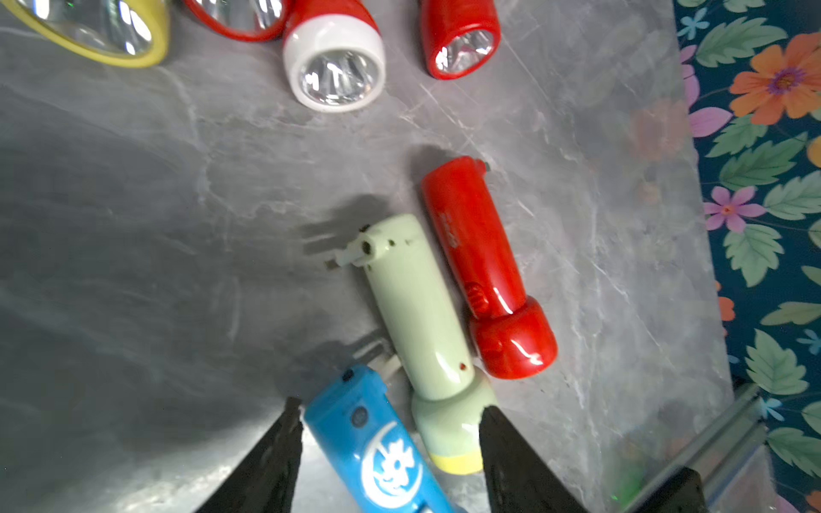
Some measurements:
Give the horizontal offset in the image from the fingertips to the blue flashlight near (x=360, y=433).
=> left by 0.016 metres
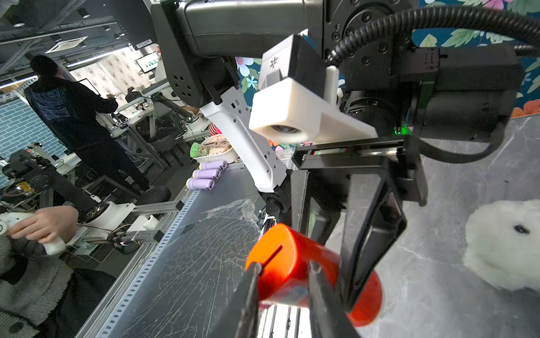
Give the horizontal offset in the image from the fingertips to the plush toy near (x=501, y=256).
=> right by 0.292 metres
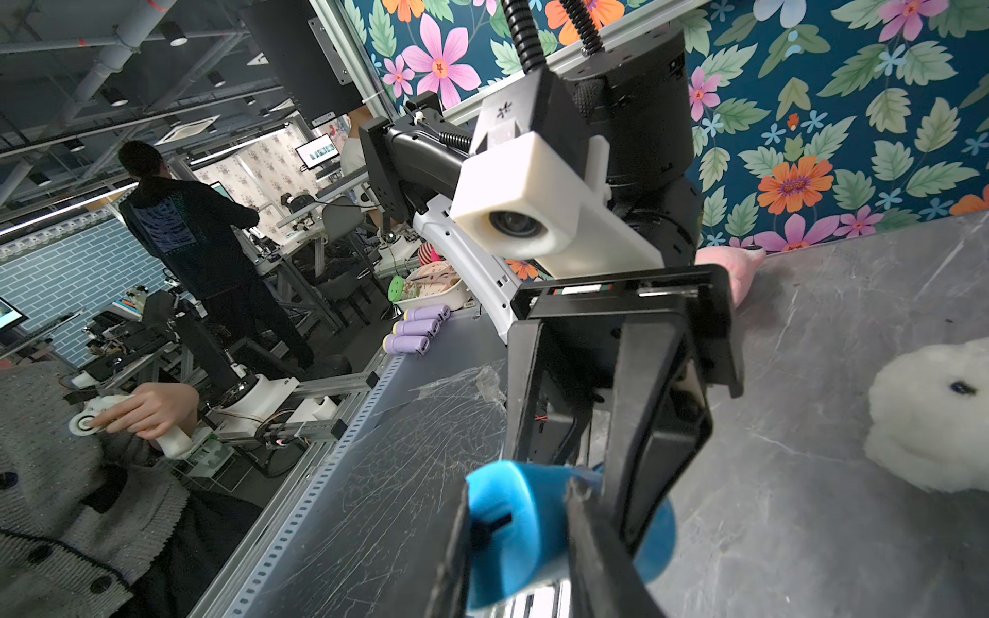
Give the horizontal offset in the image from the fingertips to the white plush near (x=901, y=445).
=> right by 0.311 metres
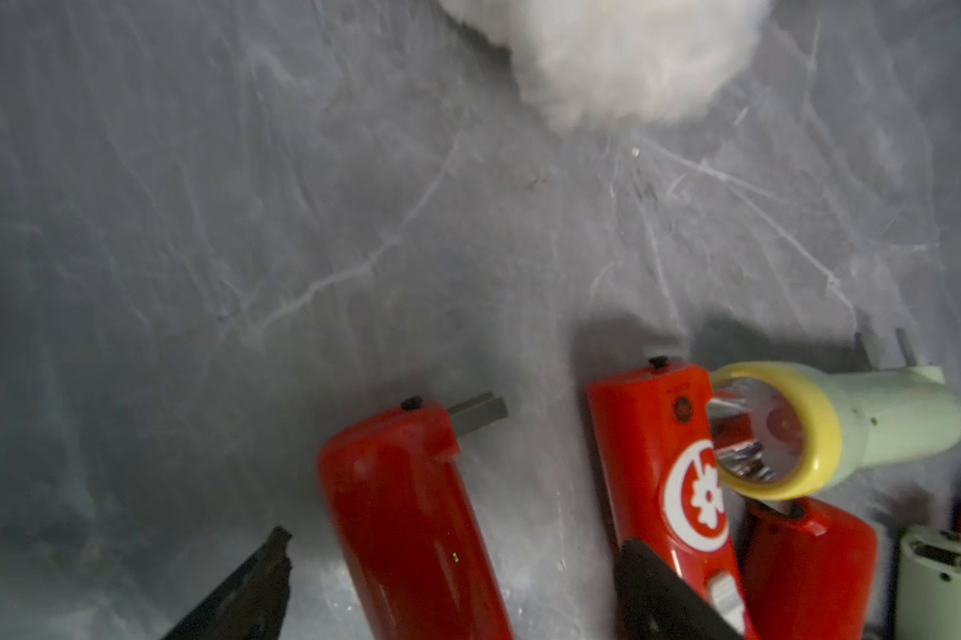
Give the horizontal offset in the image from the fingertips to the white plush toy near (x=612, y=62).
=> right by 0.036 metres
